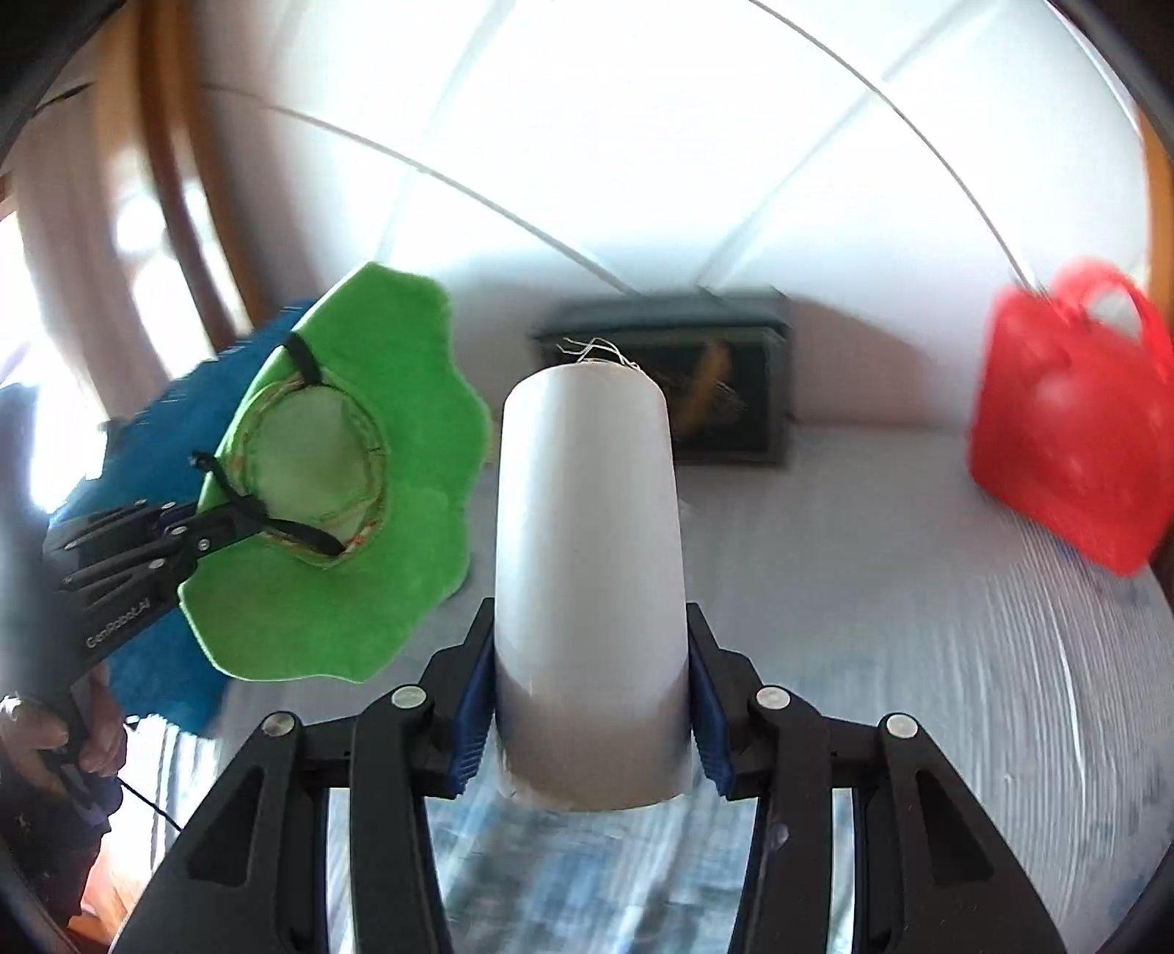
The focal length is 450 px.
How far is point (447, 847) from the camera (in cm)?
25.8
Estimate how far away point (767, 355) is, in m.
0.429
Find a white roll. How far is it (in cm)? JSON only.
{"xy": [588, 614], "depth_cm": 8.9}
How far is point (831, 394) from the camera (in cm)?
55.0
